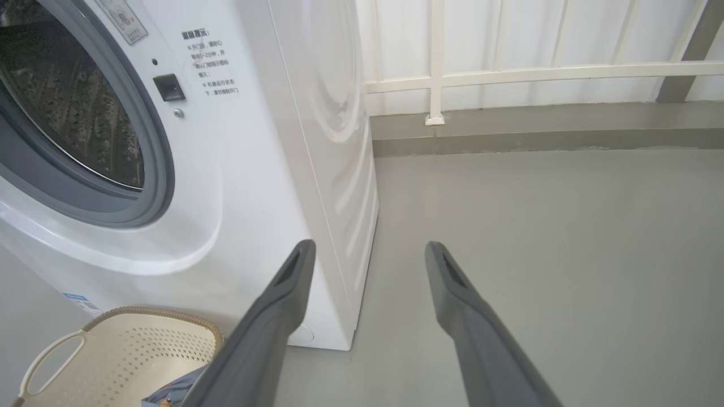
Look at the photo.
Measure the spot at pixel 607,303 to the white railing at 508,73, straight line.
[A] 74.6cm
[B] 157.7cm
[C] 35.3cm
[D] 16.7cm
A
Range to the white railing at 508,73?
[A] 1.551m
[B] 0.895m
B
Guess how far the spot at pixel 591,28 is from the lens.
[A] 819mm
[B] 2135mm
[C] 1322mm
A
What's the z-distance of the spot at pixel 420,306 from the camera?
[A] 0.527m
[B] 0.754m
A
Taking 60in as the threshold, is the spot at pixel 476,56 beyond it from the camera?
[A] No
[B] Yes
A
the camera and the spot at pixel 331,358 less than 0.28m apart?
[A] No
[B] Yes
A
